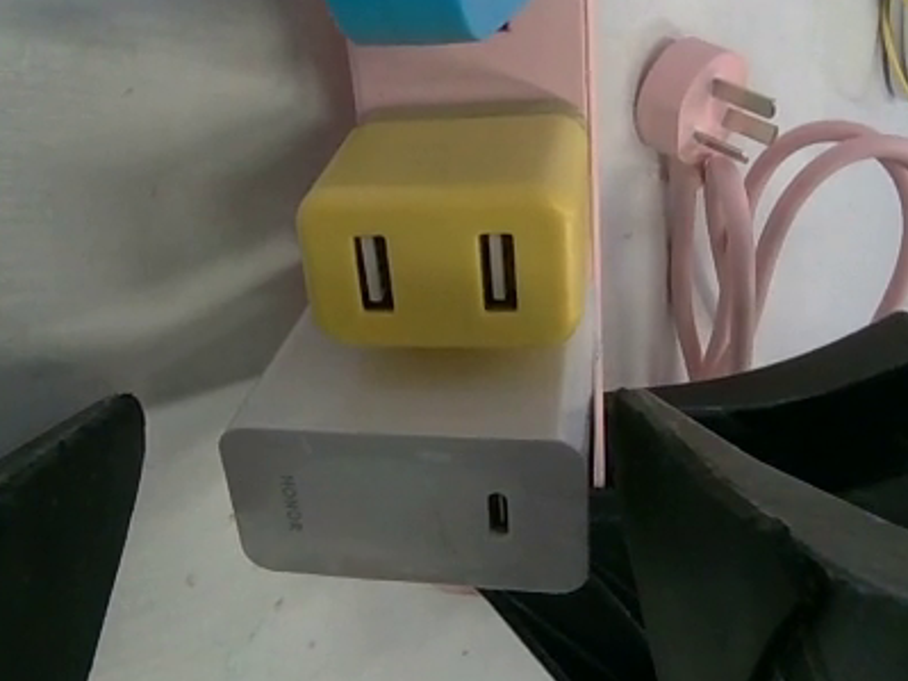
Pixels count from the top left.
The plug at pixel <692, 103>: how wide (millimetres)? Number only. 39
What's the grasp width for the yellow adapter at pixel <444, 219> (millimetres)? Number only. 40
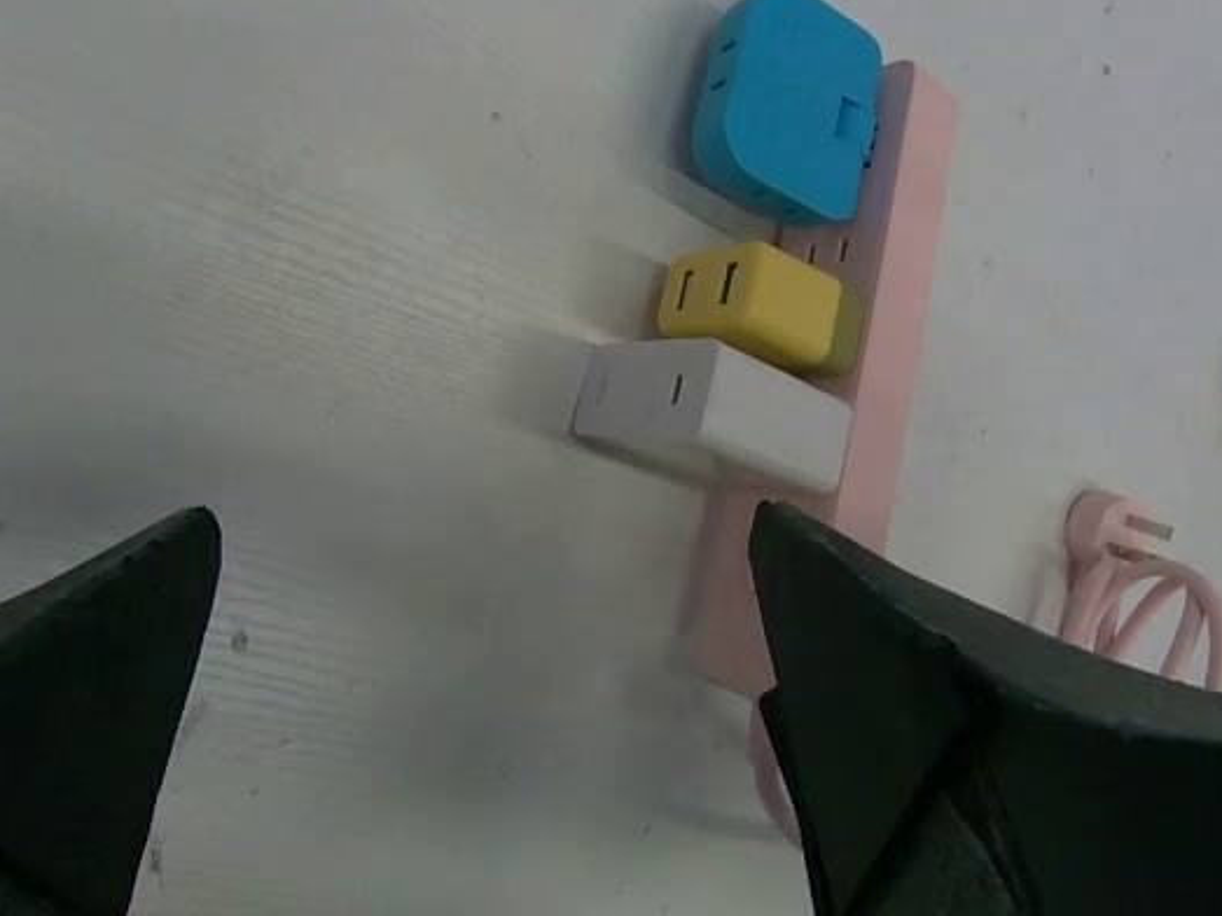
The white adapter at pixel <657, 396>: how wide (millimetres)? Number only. 28
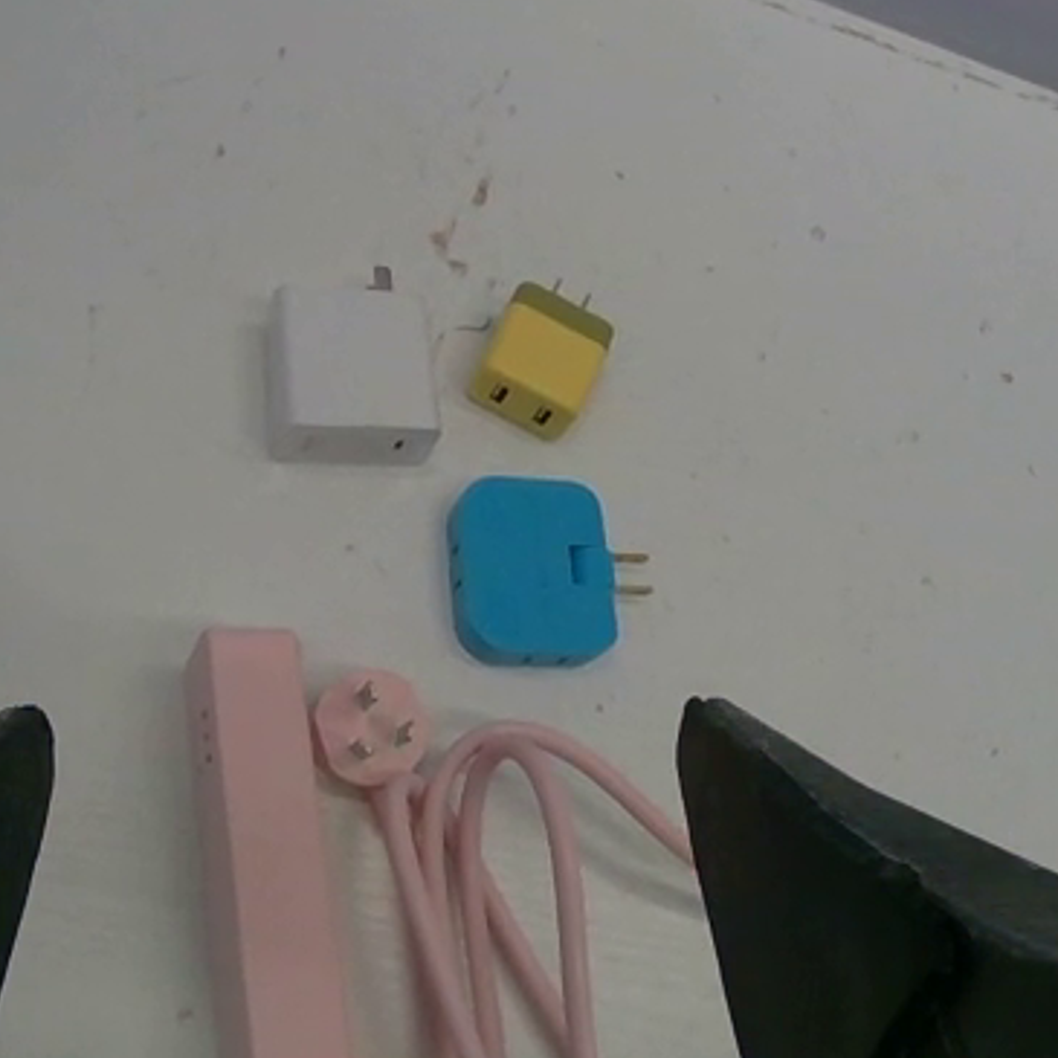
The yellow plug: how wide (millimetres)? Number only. 41
